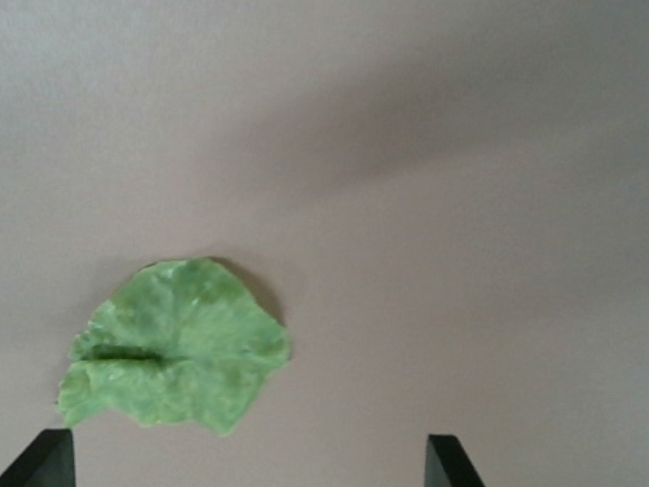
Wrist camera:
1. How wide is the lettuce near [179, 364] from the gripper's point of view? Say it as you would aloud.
Twelve centimetres.
